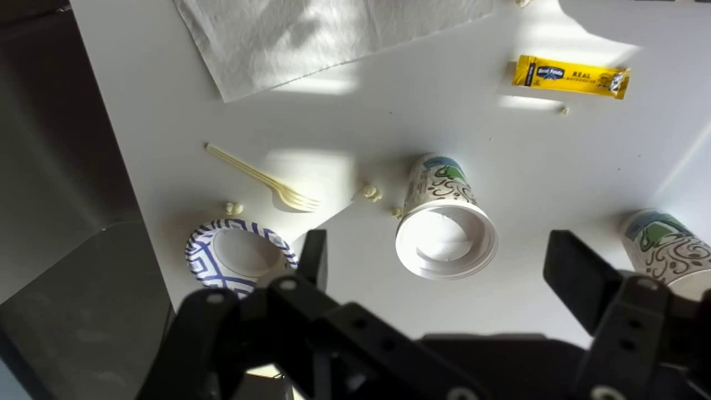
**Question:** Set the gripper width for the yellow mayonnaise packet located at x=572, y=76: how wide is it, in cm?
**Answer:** I'd put it at 2.6 cm.

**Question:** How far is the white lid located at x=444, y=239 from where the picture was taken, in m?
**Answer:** It's roughly 0.390 m from the lens.

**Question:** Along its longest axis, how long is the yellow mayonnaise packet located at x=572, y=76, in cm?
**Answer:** It measures roughly 10.8 cm.

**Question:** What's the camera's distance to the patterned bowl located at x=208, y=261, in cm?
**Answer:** 56.8 cm.

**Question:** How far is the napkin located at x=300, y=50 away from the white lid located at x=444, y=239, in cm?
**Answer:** I'd say 23.4 cm.

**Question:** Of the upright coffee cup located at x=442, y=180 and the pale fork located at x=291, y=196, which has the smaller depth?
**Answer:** That would be the upright coffee cup.

